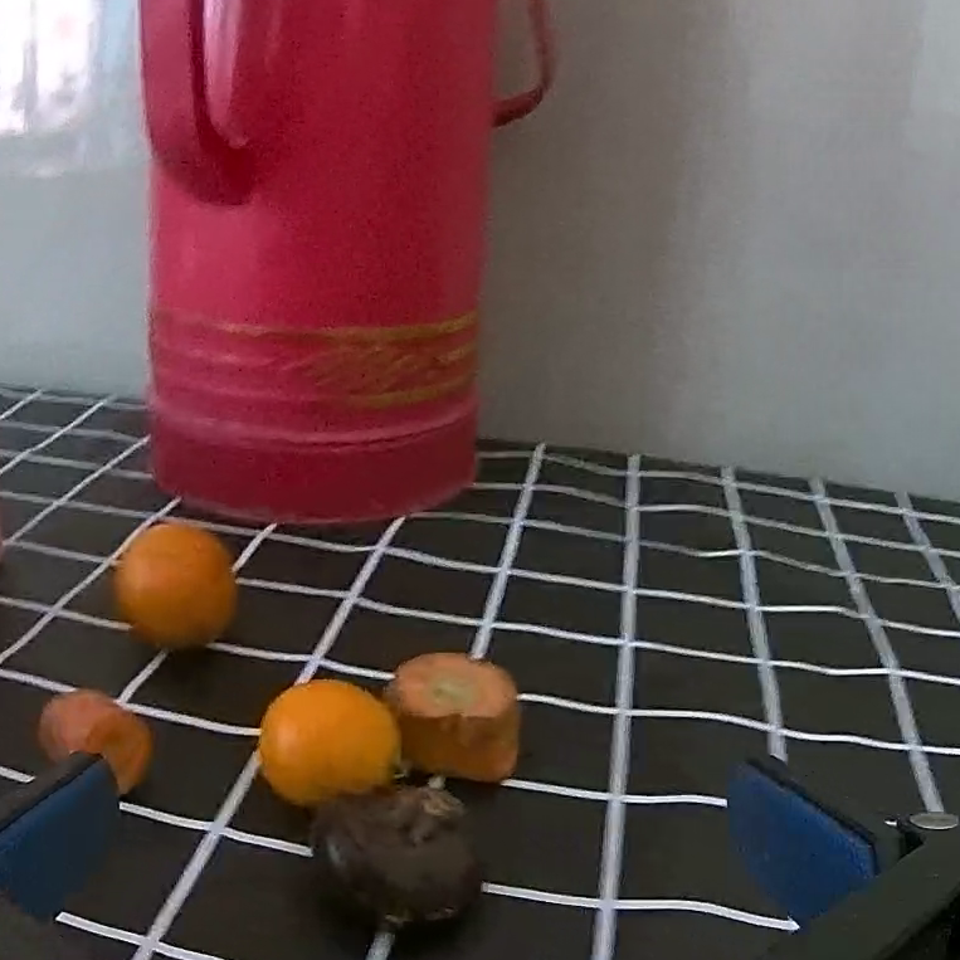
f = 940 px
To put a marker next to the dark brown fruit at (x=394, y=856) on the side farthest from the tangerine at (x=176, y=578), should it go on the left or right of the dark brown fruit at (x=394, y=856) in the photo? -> Right
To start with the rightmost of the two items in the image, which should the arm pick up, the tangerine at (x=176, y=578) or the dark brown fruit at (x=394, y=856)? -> The dark brown fruit
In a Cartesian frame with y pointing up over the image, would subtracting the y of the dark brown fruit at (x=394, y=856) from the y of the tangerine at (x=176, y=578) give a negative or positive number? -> Positive
